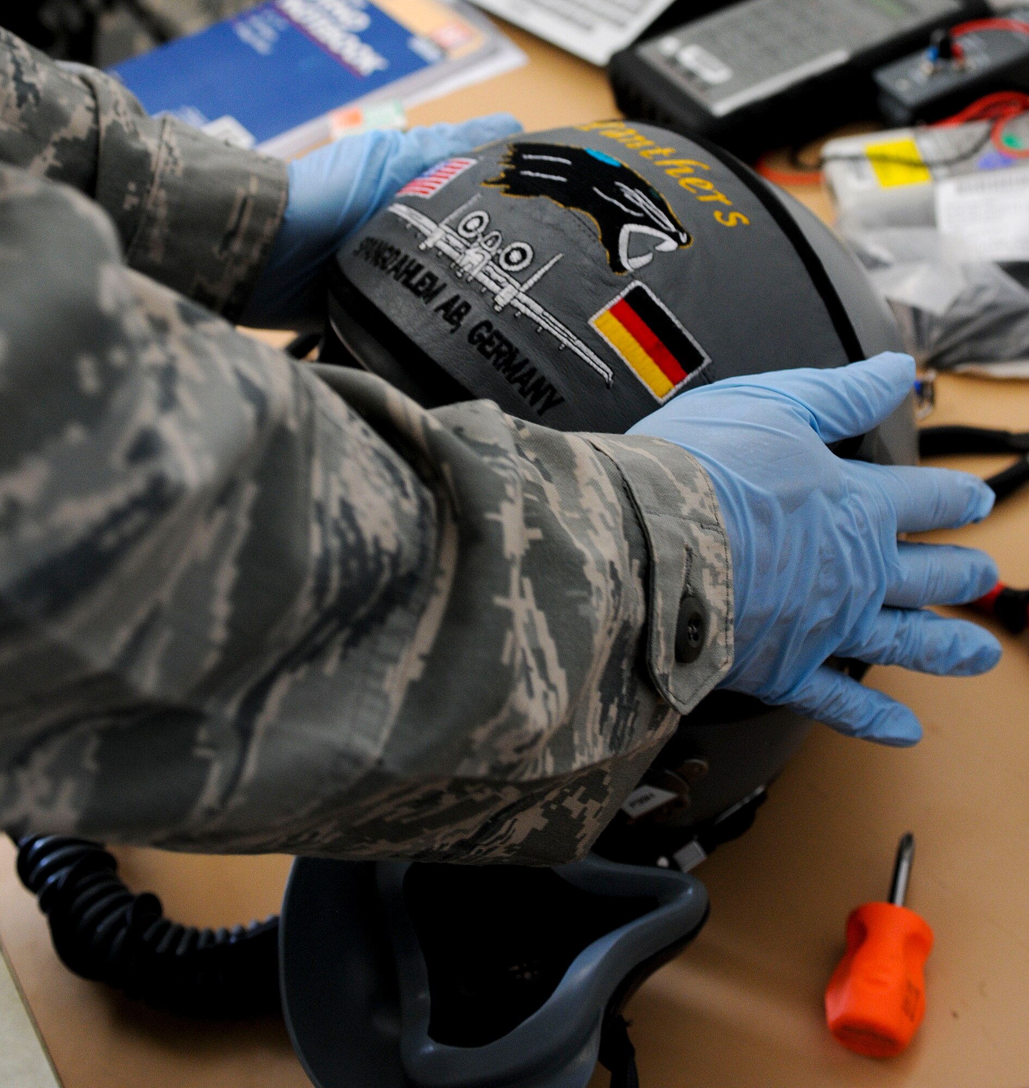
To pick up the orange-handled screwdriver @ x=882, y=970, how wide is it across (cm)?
3.5 centimeters.
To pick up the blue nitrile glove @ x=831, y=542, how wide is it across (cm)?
10.5 centimeters.
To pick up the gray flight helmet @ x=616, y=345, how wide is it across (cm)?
22.1 centimeters.
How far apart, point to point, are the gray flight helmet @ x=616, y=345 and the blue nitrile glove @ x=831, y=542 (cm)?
11.5 centimeters.
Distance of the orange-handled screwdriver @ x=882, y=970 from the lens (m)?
0.591 meters.
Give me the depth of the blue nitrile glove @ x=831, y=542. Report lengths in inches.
22.3 inches.
